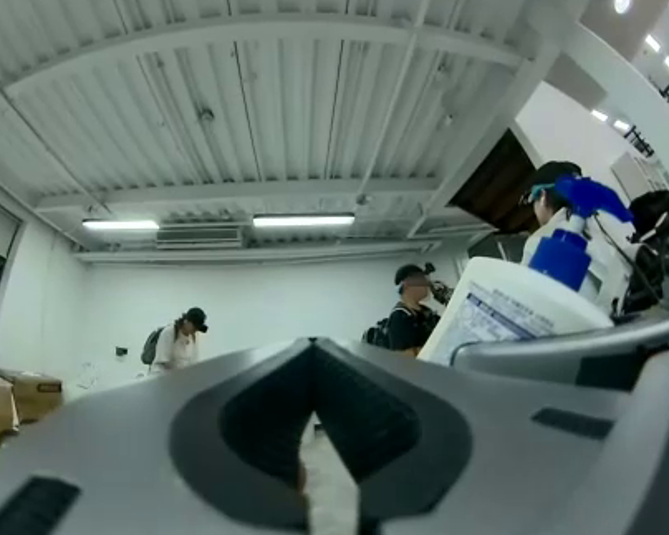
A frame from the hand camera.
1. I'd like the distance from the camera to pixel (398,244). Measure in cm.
About 383.6cm.
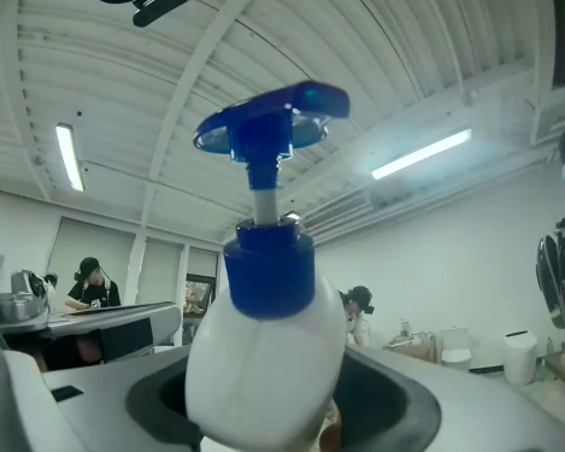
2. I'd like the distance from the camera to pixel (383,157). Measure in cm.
About 214.4cm.
